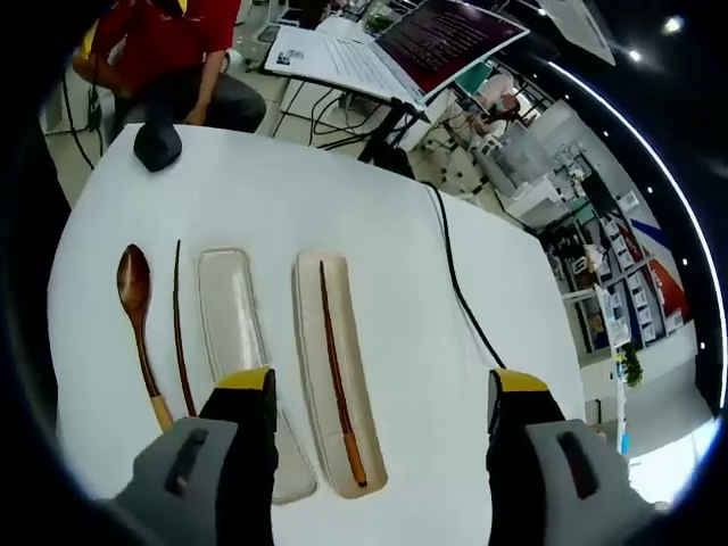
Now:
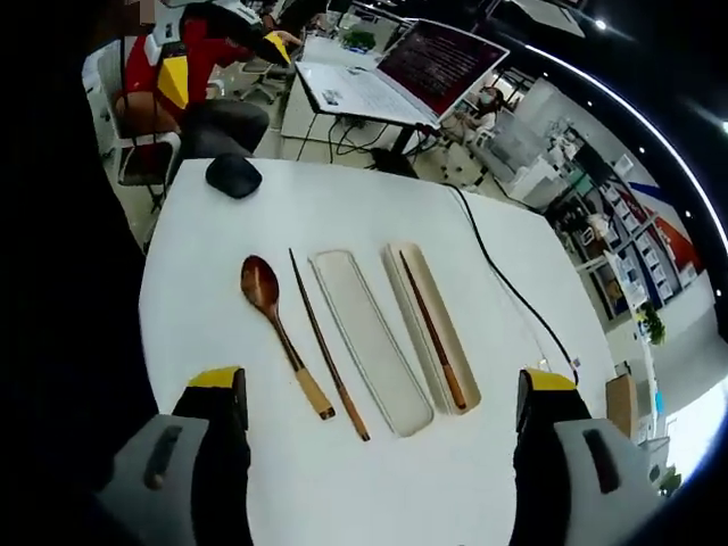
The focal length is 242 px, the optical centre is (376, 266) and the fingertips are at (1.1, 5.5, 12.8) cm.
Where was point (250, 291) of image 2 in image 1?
[122, 289]
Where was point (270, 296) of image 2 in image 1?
[139, 298]
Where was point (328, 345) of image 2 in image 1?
[187, 368]
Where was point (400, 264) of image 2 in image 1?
[315, 279]
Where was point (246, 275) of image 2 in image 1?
[121, 268]
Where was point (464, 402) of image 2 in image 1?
[366, 479]
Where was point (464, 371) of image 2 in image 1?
[370, 439]
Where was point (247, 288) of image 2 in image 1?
[120, 284]
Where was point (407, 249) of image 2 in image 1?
[331, 261]
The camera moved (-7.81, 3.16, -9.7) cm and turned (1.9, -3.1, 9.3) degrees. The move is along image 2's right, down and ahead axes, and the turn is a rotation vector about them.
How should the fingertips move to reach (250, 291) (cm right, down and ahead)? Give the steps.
Match in image 1: (122, 289)
Lens distortion: too large to triangulate
Depth ~ 22.4 cm
Right of the camera ~ -12.9 cm
Down from the camera ~ 2.6 cm
Offset = (right, down, depth) - fingertips = (-12.9, 2.6, 22.4) - (1.1, 5.5, 12.8) = (-14.0, -2.9, 9.6) cm
Would the fingertips close on that exact spot? no
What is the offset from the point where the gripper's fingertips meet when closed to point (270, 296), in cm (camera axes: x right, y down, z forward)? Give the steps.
Match in image 1: (139, 298)
Lens distortion: too large to triangulate
Depth ~ 23.2 cm
Right of the camera ~ -11.0 cm
Down from the camera ~ 3.1 cm
Offset = (right, down, depth) - fingertips = (-11.0, 3.1, 23.2) - (1.1, 5.5, 12.8) = (-12.1, -2.4, 10.4) cm
Would the fingertips close on that exact spot? no
